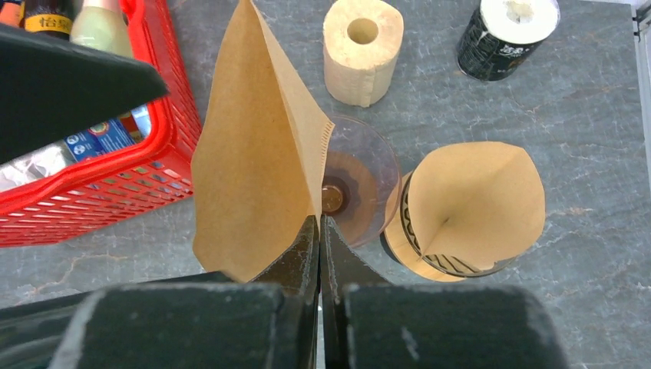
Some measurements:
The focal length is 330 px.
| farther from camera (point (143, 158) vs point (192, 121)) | point (192, 121) |
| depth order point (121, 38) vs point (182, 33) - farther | point (182, 33) |
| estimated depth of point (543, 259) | 46.2 centimetres |
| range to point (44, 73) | 10.4 centimetres |
